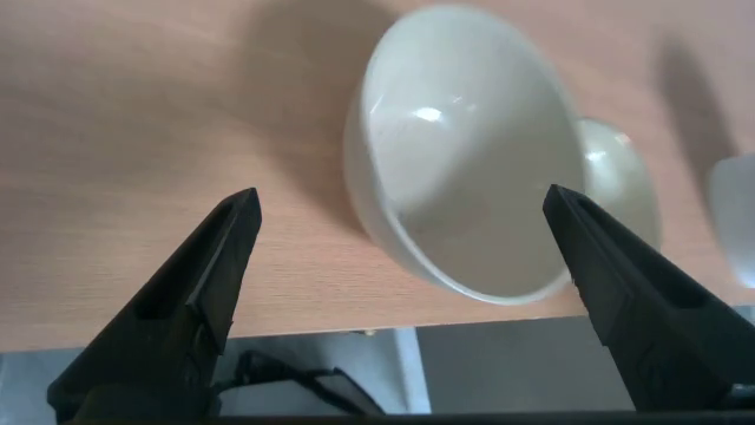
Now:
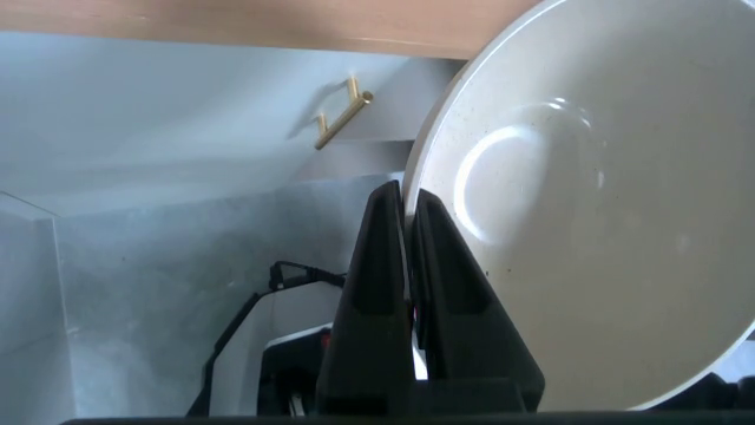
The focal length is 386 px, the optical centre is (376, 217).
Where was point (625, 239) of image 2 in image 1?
out of view
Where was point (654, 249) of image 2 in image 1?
out of view
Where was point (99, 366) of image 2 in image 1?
out of view
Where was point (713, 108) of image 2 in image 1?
out of view
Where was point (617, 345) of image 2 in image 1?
out of view
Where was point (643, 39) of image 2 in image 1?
out of view
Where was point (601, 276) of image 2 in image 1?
out of view
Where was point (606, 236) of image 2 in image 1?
out of view
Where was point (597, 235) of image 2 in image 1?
out of view
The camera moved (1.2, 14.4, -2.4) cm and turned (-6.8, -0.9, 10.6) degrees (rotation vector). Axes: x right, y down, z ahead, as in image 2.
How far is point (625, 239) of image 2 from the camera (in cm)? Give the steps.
Match in image 1: out of view, so can't triangulate
Depth by eye ≈ 17.9 cm
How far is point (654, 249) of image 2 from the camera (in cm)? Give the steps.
Match in image 1: out of view, so can't triangulate
Depth by eye ≈ 17.4 cm
